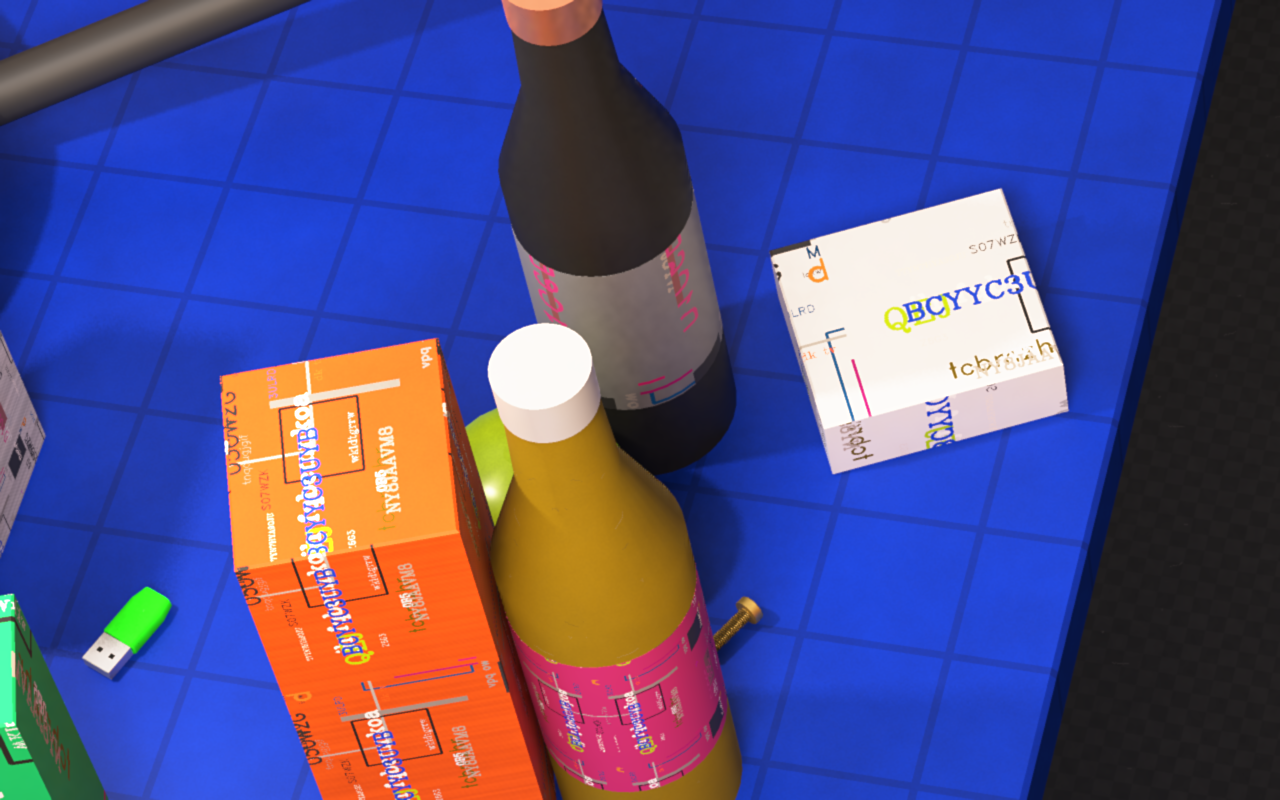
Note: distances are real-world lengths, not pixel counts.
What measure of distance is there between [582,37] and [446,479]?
0.516 feet

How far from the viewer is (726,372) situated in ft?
5.268

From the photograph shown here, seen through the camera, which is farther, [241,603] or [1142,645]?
[1142,645]

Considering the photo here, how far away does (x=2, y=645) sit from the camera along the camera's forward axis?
54.42 inches

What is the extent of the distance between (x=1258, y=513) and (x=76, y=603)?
118.2 centimetres

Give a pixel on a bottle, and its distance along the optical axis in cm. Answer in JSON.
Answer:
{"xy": [603, 592], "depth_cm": 141.1}

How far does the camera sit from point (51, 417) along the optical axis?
1.664m

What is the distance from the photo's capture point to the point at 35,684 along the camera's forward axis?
4.606 ft

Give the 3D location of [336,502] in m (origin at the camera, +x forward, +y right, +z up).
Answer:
(1.379, -0.088, -0.030)

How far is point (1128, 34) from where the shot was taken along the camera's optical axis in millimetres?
1694

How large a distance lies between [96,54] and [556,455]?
1.270 ft

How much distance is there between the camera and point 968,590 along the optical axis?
1.570 metres

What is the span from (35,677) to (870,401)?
1.056 ft

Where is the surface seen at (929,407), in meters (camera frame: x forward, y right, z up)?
(1.585, 0.096, -0.002)

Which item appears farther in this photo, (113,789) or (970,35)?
(970,35)

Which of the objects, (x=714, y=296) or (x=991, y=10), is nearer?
(x=714, y=296)

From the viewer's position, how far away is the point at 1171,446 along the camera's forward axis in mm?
2704

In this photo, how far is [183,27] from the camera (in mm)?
1687
